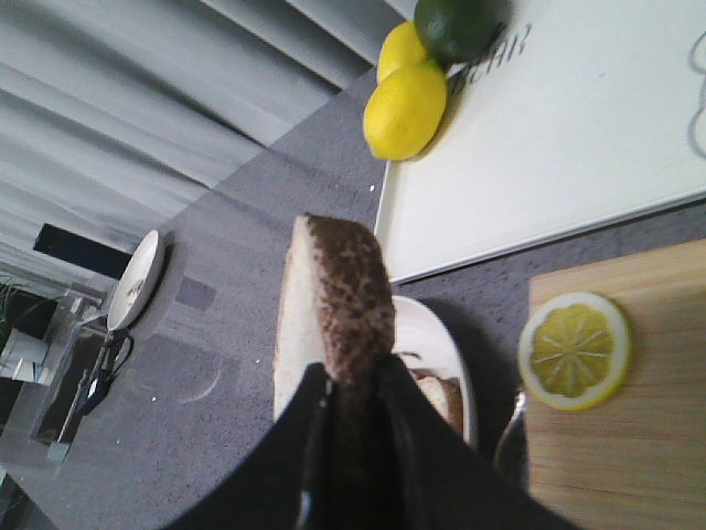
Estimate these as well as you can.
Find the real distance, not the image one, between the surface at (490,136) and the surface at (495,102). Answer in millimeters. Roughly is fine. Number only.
33
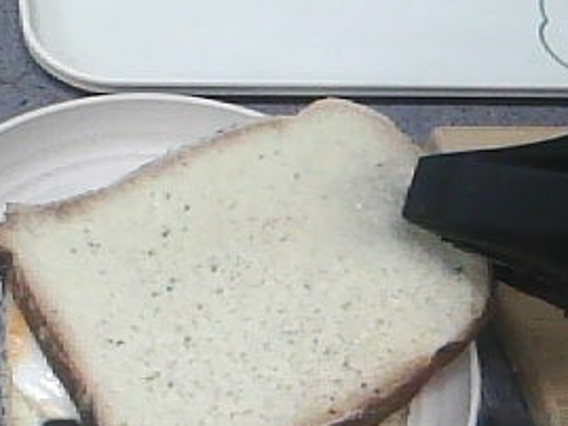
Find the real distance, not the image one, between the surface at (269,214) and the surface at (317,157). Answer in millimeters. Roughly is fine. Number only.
30
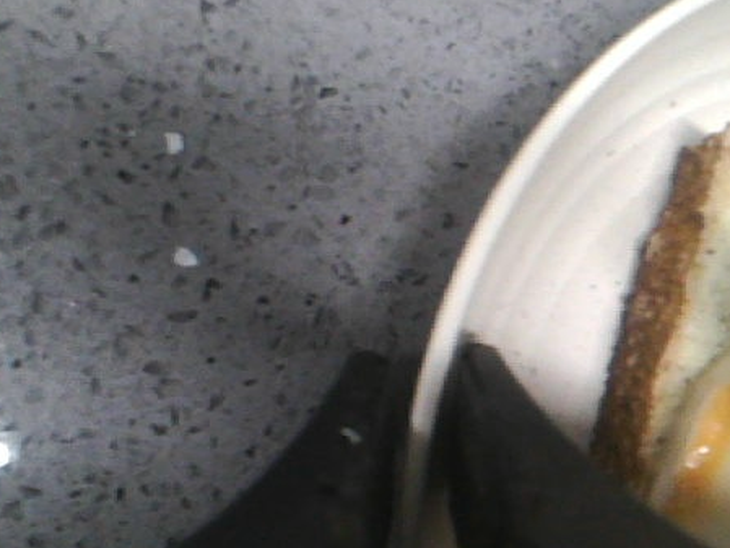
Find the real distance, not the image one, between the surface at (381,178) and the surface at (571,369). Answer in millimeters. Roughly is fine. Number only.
47
